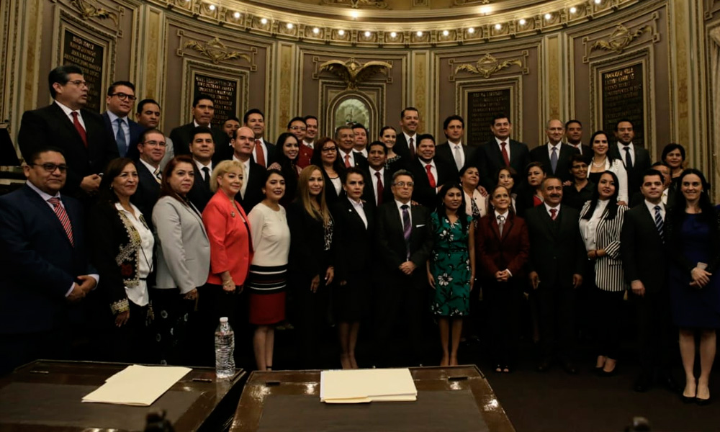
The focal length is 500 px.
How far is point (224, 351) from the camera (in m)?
1.749
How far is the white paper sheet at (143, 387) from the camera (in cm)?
147.7
